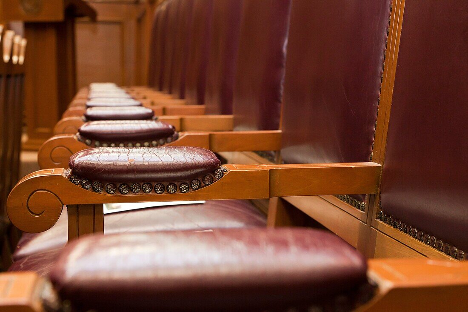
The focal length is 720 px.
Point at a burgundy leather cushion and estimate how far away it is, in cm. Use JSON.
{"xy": [207, 270], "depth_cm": 63.6}
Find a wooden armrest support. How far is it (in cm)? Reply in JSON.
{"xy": [234, 185], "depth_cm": 105.7}
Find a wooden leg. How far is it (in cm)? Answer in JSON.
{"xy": [85, 219], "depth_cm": 102.6}
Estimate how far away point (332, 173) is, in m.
1.09
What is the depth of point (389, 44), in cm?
108.8
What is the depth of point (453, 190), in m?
0.94
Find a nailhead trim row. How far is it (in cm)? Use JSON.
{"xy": [146, 186], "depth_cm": 99.3}
